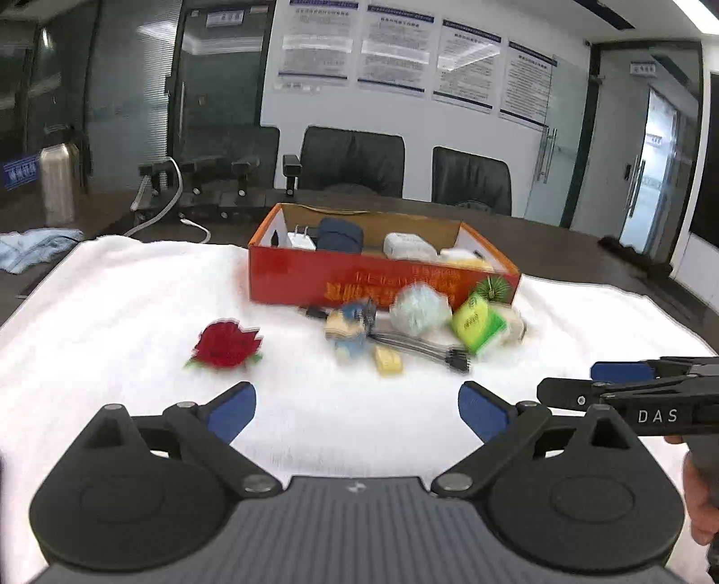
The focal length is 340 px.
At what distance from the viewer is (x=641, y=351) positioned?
37.8 centimetres

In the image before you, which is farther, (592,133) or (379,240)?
(592,133)

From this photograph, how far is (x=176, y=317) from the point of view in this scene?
12.64 inches

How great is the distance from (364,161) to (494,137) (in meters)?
1.971

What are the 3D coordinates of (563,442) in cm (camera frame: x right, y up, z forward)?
(6.1, -4.1, 8.1)

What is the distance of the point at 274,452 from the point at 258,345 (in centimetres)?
9.9

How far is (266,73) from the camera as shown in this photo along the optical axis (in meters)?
2.256

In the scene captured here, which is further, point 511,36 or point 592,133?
point 592,133

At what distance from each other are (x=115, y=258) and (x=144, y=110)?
117.51 inches

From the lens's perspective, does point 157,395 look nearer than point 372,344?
Yes

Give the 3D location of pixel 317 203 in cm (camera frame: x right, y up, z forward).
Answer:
(-10.8, 26.2, 84.8)

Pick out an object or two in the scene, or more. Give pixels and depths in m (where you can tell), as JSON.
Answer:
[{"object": "red flower", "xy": [226, 345], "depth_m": 0.258}, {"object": "metal flask", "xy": [59, 180]}, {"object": "blue cloth", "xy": [36, 247]}, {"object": "green packet", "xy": [479, 321], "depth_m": 0.342}, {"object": "orange cardboard box", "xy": [315, 274], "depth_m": 0.353}, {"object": "white towel", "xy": [113, 292], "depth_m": 0.341}]

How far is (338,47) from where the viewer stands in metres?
2.196

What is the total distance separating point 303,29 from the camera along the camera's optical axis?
2.081 m

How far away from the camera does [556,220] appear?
10.101 ft

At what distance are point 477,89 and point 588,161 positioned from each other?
1.492m

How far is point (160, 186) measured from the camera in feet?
1.933

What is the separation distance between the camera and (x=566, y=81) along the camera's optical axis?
2.325m
